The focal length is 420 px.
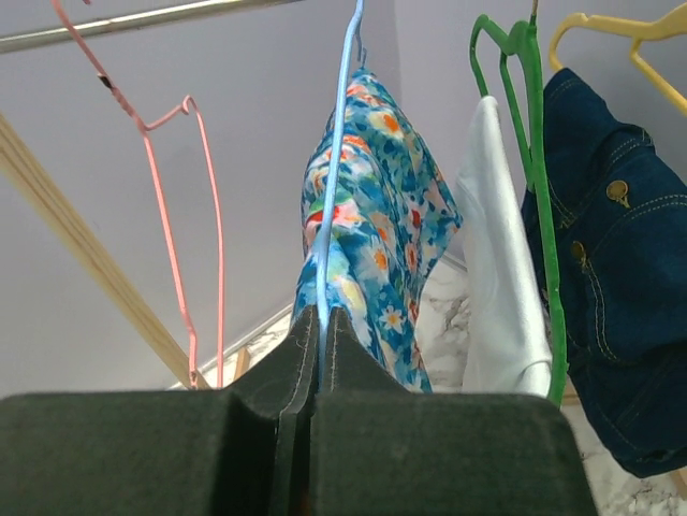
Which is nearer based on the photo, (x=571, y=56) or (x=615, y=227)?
(x=615, y=227)

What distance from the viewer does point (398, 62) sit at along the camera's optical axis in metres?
0.726

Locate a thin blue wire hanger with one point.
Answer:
[338,130]

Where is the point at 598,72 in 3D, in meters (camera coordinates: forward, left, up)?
(0.492, -0.298, 0.225)

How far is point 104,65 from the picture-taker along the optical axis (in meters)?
0.454

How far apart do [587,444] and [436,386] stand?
0.703ft

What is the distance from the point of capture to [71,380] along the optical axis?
0.605 metres

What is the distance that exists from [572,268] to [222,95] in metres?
0.472

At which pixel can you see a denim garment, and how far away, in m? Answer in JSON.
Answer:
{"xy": [623, 258], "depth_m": 0.355}

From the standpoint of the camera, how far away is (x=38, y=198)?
32.8 cm

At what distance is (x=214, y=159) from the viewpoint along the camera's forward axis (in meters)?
0.588

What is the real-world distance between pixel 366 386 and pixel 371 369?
1.0 cm

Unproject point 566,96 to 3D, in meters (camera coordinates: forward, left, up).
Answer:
(0.435, -0.230, 0.174)

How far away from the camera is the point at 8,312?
507 millimetres

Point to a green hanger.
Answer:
(535,129)

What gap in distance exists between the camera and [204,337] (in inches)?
28.78

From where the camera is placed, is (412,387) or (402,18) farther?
(402,18)

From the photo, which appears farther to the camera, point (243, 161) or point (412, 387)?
point (243, 161)

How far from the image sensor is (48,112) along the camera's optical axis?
44.2 cm

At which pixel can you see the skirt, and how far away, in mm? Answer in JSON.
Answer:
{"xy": [376, 237], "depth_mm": 248}

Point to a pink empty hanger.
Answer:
(161, 199)

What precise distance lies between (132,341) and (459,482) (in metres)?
0.706
